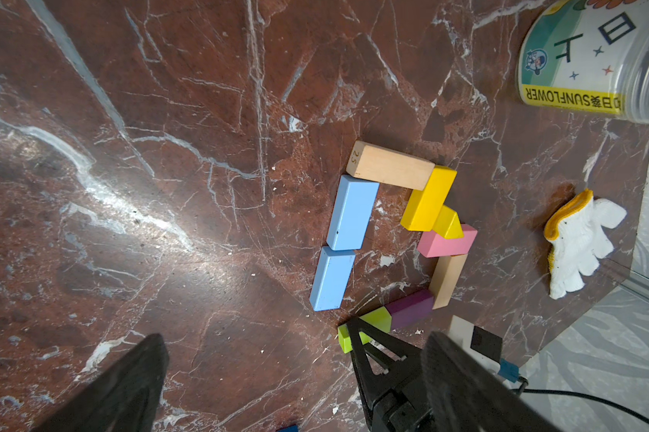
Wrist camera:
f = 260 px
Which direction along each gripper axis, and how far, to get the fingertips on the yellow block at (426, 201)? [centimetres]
right by 12 centimetres, down by 2 centimetres, forward by 15 centimetres

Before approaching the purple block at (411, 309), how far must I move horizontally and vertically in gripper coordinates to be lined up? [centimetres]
right by 13 centimetres, down by 16 centimetres

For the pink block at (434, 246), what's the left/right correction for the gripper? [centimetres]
right by 14 centimetres

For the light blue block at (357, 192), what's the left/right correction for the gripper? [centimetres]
right by 5 centimetres

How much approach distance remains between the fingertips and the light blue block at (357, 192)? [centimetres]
13 centimetres

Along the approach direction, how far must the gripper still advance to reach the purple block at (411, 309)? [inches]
6 inches

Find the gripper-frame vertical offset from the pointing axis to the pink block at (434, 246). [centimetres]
down by 7 centimetres

